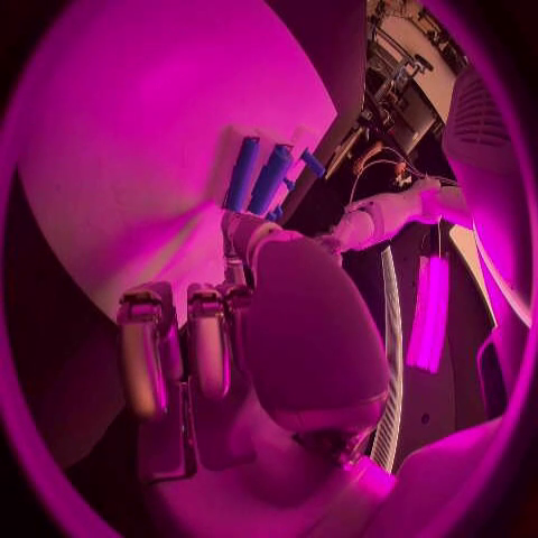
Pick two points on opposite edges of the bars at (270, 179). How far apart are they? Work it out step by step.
Real size ~ 2.1 cm
Edge pixels: (259, 175), (280, 184)
Size in pixels = sqrt((280 - 259)**2 + (184 - 175)**2) = 23 px
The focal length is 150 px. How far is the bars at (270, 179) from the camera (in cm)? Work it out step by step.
Distance from the camera = focal length * real size / size in pixels = 150 * 2.1 / 23 = 13.7 cm
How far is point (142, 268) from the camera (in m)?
0.094
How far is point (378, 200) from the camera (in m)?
0.360
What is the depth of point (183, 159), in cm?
7.3
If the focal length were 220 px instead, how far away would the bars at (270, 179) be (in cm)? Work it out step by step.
Distance from the camera = focal length * real size / size in pixels = 220 * 2.1 / 23 = 20.1 cm
